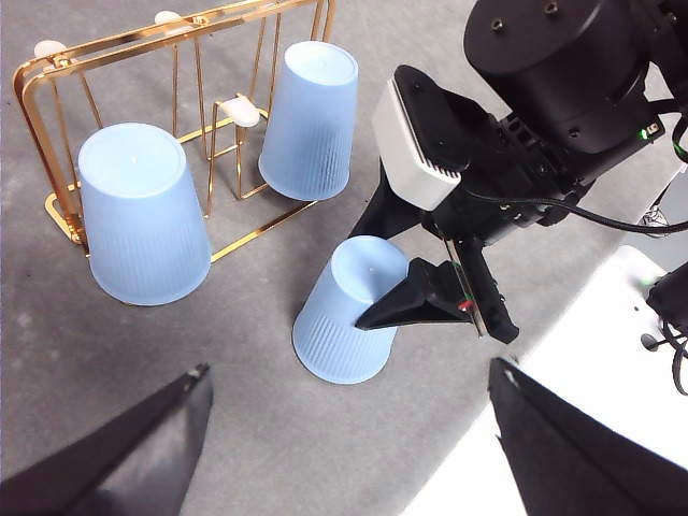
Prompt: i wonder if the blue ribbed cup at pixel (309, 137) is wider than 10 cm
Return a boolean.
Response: false

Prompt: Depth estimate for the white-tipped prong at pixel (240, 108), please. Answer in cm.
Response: about 32.5 cm

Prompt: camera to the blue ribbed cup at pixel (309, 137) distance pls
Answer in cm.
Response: about 37.9 cm

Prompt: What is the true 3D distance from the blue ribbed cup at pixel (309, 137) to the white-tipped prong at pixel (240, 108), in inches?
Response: about 2.7 in

